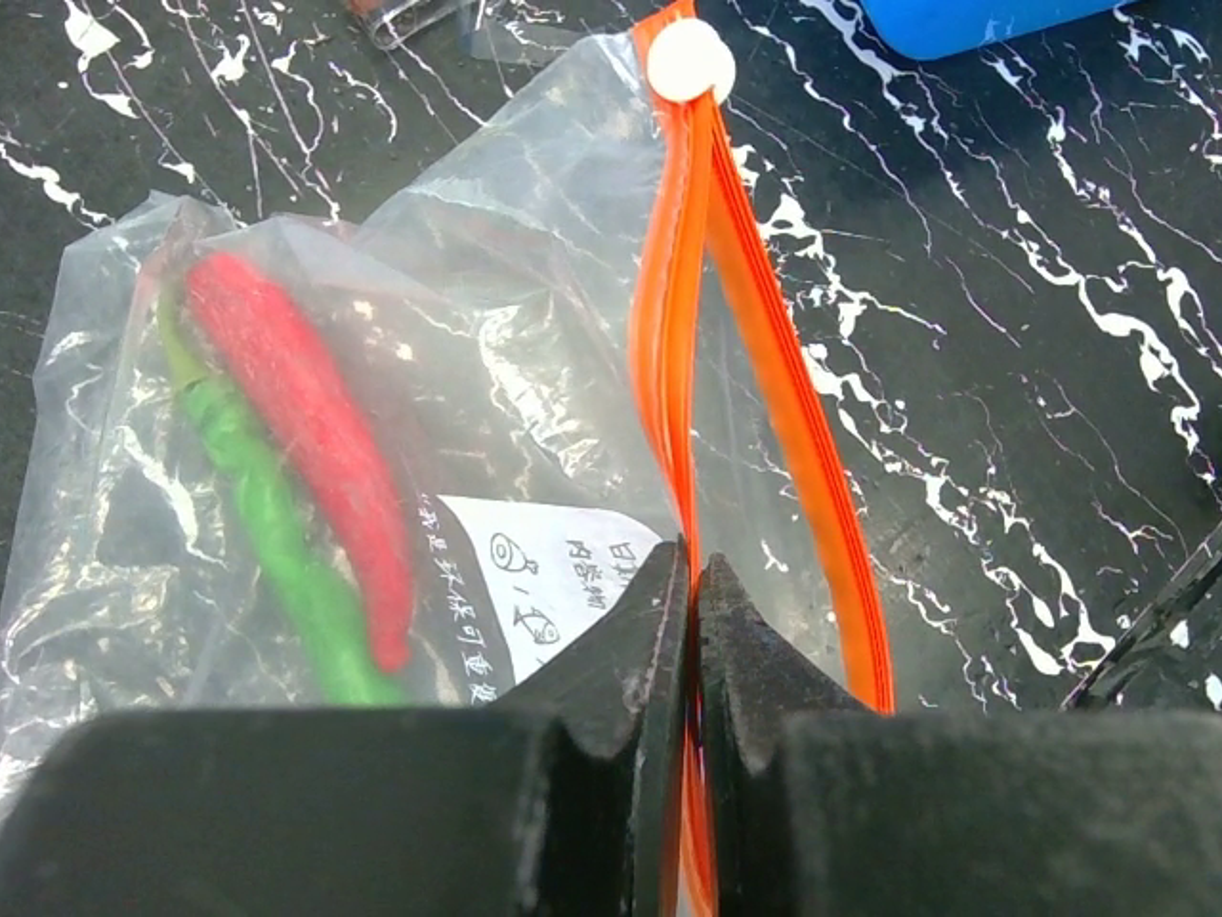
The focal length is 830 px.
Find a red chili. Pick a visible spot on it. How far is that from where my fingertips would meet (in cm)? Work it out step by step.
Where the fingertips would meet: pixel (692, 571), depth: about 14.9 cm
Red chili: pixel (260, 329), depth: about 29.5 cm
Forward = object depth - fingertip depth = 29.5 - 14.9 = 14.6 cm
Right of the fingertips: about -15.7 cm
Down from the fingertips: about -6.8 cm
Total distance = sqrt(forward^2 + right^2 + down^2) = sqrt(14.6^2 + (-15.7)^2 + (-6.8)^2) = 22.5 cm
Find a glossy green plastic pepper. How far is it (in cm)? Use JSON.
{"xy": [316, 593], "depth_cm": 28.4}
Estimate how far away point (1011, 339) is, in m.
0.382
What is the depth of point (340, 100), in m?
0.323
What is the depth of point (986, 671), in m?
0.347
